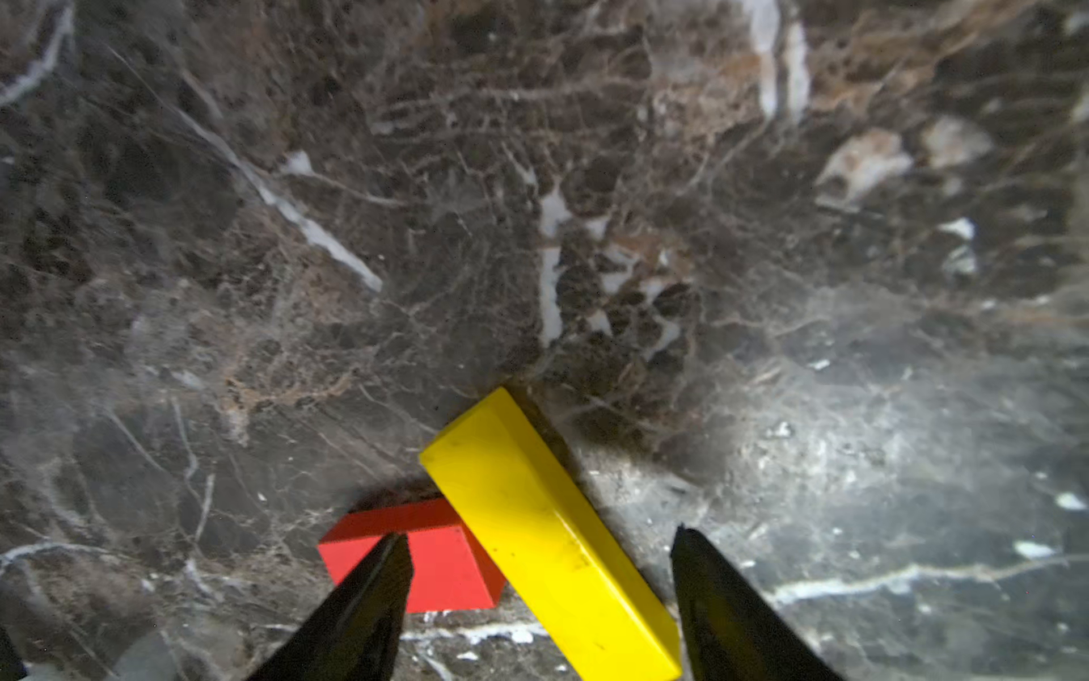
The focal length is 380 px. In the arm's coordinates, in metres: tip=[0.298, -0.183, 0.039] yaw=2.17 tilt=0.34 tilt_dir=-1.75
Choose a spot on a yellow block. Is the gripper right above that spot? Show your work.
Yellow block: pixel (493, 466)
Going straight down, the gripper lands at: (542, 526)
Gap right in the image ≈ -0.013 m
Gap up in the image ≈ 0.015 m
Image right, in the arm's axes = (cos(yaw), sin(yaw)) = (cos(2.17), sin(2.17)) = (-0.564, 0.826)
Image up, in the arm's axes = (-sin(yaw), cos(yaw)) = (-0.826, -0.564)
Move = gap right * image right + gap up * image up = -0.013 * (-0.564, 0.826) + 0.015 * (-0.826, -0.564) = (-0.005, -0.019) m
Goal = tip + move = (0.298, -0.183) + (-0.005, -0.019) = (0.293, -0.202) m
Length of the move = sqrt((-0.005)^2 + (-0.019)^2) = 0.01965 m
Lined up (within 0.02 m)? 0.01965 < 0.02, so yes
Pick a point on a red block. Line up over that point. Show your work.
Red block: pixel (459, 580)
Going straight down, the gripper lands at: (542, 526)
Gap right in the image ≈ -0.026 m
Gap up in the image ≈ -0.024 m
Image right, in the arm's axes = (cos(yaw), sin(yaw)) = (cos(2.17), sin(2.17)) = (-0.564, 0.826)
Image up, in the arm's axes = (-sin(yaw), cos(yaw)) = (-0.826, -0.564)
Move = gap right * image right + gap up * image up = -0.026 * (-0.564, 0.826) + (-0.024) * (-0.826, -0.564) = (0.034, -0.008) m
Goal = tip + move = (0.298, -0.183) + (0.034, -0.008) = (0.332, -0.191) m
Length of the move = sqrt(0.034^2 + (-0.008)^2) = 0.035 m
Lined up before the move (within 0.02 m)? 0.035 >= 0.02, so no
